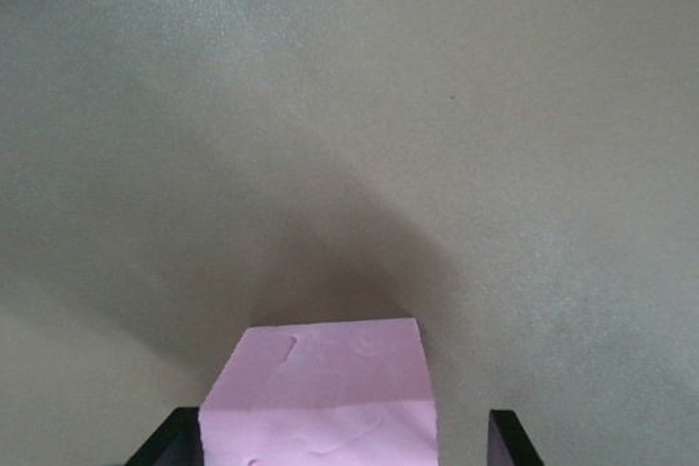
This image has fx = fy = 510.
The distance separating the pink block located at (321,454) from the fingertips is 1.3 in.
